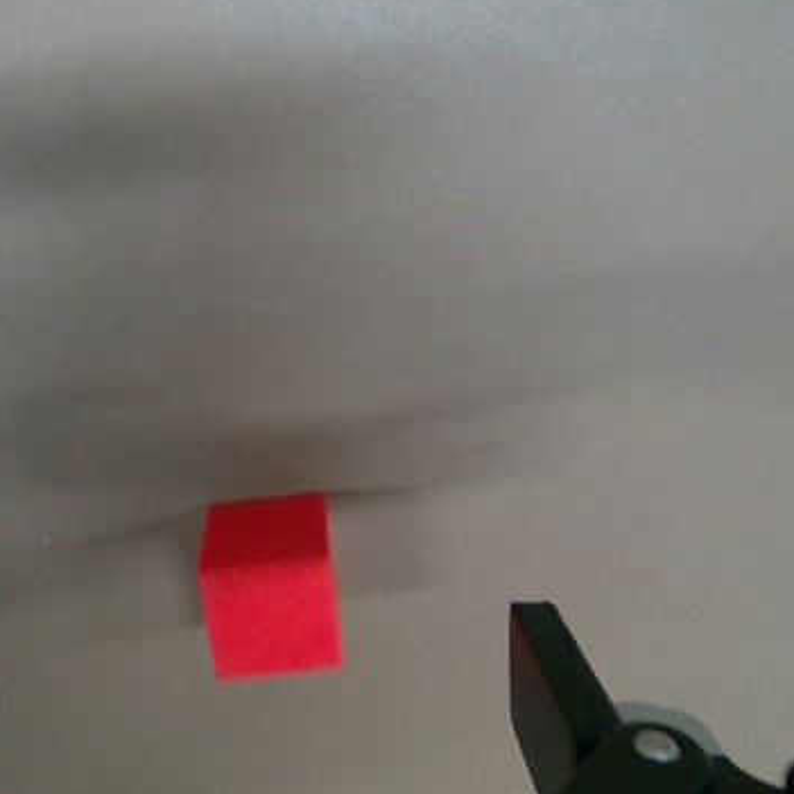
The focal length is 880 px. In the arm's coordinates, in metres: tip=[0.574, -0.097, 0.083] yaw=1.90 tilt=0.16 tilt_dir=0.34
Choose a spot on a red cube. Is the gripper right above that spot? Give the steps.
Red cube: pixel (268, 587)
Going straight down, the gripper lands at: (268, 422)
Error right in the picture: about 0.000 m
Error up in the picture: about -0.032 m
Picture right, in the arm's axes = (cos(yaw), sin(yaw)) = (cos(1.90), sin(1.90)) = (-0.323, 0.946)
Picture up, in the arm's axes = (-sin(yaw), cos(yaw)) = (-0.946, -0.323)
Move = error right * picture right + error up * picture up = 0.000 * (-0.323, 0.946) + (-0.032) * (-0.946, -0.323) = (0.030, 0.010) m
New position = tip + move = (0.574, -0.097) + (0.030, 0.010) = (0.604, -0.087) m
Distance to move = sqrt(0.030^2 + 0.010^2) = 0.032 m
Lined up (within 0.02 m)? 0.032 >= 0.02, so no
